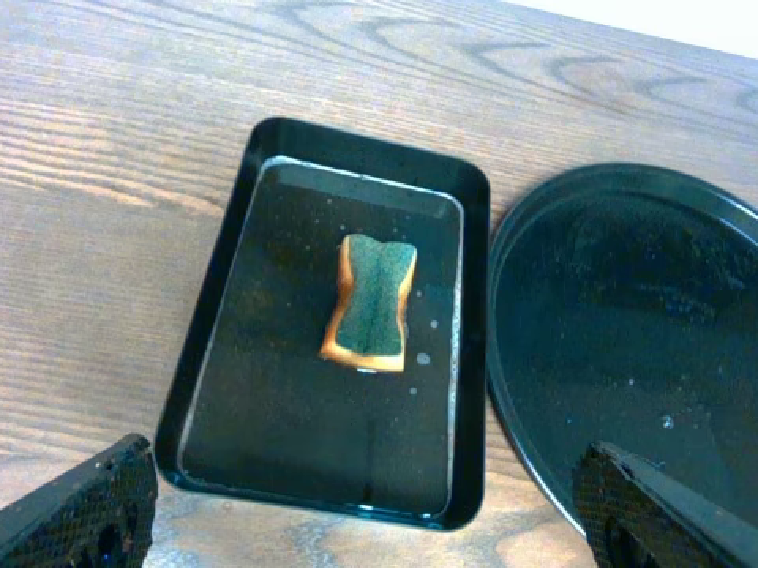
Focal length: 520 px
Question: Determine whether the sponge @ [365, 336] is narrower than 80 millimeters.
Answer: yes

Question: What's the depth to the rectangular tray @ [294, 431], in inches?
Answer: The depth is 13 inches.

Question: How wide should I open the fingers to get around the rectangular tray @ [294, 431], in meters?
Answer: It measures about 0.19 meters.

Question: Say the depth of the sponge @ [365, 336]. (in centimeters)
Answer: Estimated at 33 centimeters.

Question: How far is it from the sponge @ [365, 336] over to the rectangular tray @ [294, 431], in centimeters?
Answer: The distance is about 7 centimeters.

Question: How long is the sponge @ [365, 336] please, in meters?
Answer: Looks like 0.09 meters.

